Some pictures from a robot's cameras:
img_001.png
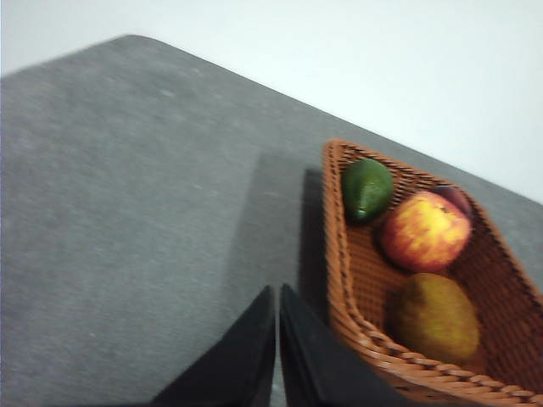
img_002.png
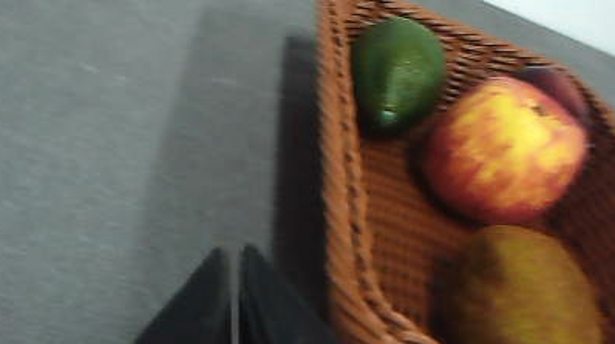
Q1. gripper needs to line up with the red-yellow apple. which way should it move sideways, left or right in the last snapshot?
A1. Right.

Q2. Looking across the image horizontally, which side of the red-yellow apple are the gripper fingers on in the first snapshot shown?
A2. Left.

